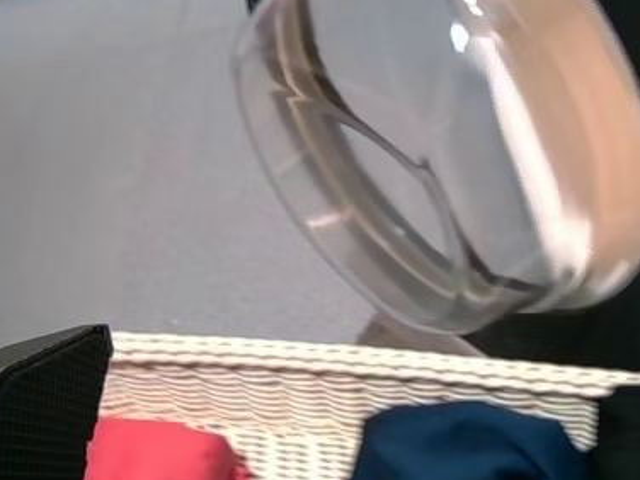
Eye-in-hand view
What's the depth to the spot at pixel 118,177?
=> 123.0 cm
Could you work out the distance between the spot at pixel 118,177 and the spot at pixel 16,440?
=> 120.8 cm
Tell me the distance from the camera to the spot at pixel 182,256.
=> 105.3 cm
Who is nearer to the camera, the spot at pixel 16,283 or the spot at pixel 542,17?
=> the spot at pixel 542,17
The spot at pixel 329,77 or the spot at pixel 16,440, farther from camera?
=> the spot at pixel 329,77
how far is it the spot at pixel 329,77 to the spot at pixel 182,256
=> 67.4 cm
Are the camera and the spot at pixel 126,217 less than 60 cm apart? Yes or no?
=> no
